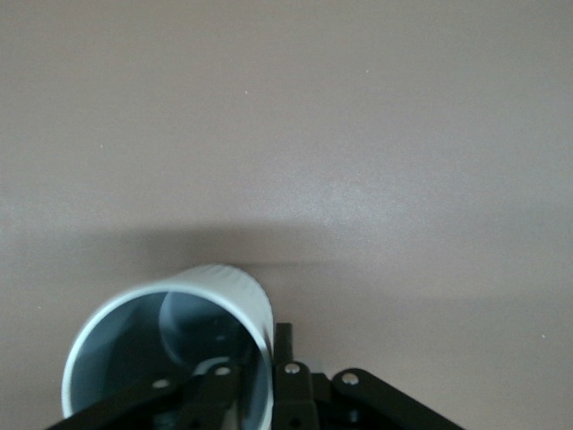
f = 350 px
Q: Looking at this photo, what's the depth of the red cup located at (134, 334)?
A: red cup not visible
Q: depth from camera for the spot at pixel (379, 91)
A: 0.235 m
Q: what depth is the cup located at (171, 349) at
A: 0.213 m
